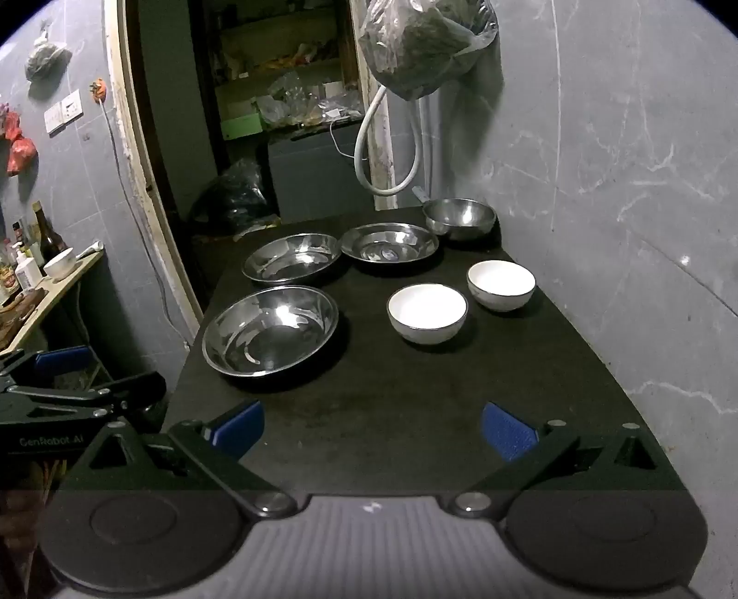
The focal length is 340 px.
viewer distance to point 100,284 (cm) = 93.7
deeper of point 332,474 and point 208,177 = point 208,177
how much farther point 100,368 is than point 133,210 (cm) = 15.0
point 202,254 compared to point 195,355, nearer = point 195,355
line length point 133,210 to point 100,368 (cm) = 62.1
